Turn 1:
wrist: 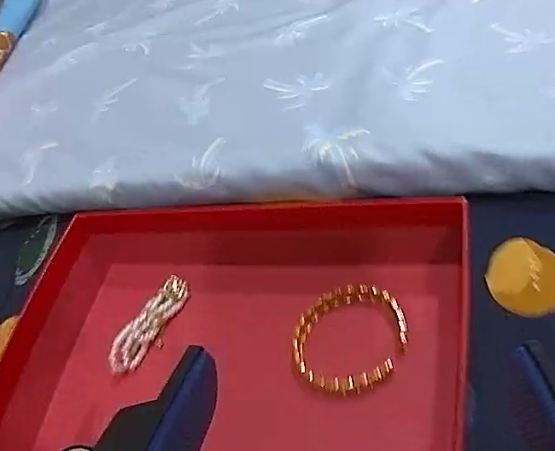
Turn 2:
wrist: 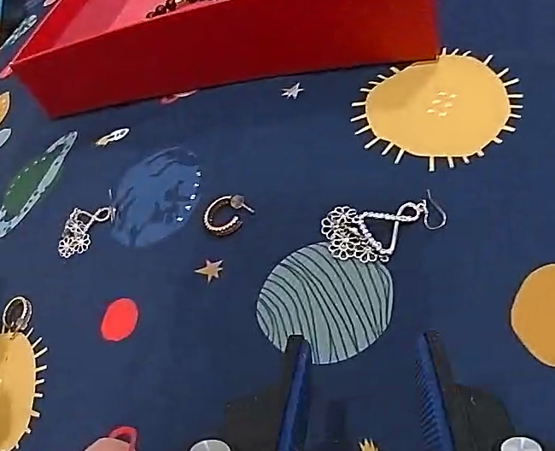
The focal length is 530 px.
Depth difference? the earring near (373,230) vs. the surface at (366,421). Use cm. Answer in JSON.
{"answer_cm": 3.7}

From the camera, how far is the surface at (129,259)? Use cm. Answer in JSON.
{"answer_cm": 22.5}

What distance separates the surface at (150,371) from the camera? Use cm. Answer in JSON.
{"answer_cm": 19.0}

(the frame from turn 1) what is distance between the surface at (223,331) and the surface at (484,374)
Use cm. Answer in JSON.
{"answer_cm": 14.1}

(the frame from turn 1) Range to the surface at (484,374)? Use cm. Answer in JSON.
{"answer_cm": 22.4}

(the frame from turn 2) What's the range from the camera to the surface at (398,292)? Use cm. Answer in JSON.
{"answer_cm": 17.2}

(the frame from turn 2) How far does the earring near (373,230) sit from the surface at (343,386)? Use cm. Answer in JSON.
{"answer_cm": 5.8}

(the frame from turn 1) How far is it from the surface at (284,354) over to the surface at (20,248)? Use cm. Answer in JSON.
{"answer_cm": 27.1}

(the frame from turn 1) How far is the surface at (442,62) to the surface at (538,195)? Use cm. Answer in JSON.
{"answer_cm": 11.8}

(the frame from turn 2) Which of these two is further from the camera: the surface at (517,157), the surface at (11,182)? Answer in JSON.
{"answer": "surface at (11,182)"}

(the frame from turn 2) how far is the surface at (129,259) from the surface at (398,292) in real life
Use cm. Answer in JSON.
{"answer_cm": 11.8}

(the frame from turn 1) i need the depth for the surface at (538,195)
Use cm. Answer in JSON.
{"answer_cm": 28.1}

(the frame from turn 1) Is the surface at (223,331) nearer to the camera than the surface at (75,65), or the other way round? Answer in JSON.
{"answer": "surface at (223,331)"}

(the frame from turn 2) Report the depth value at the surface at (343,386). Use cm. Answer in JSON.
{"answer_cm": 16.1}

